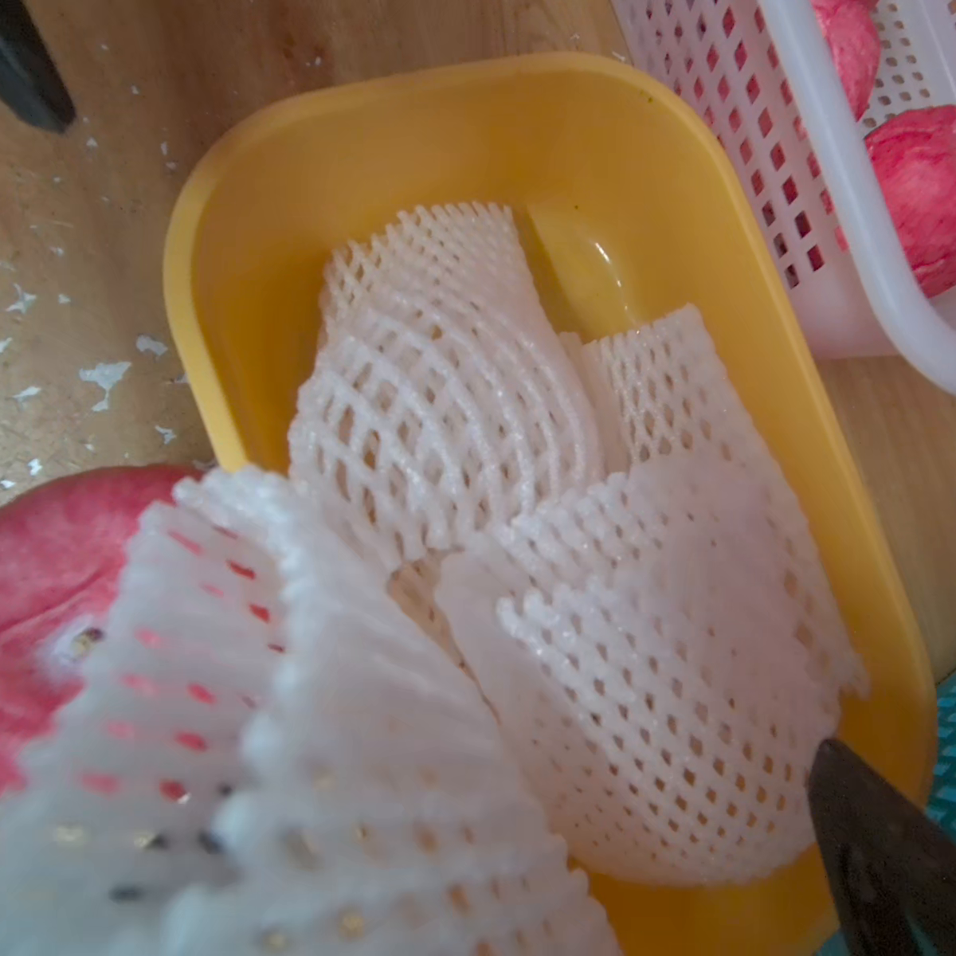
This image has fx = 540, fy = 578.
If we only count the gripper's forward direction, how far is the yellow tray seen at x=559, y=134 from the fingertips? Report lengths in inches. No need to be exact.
6
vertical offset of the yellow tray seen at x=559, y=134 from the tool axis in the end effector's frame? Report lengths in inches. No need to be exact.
4 up
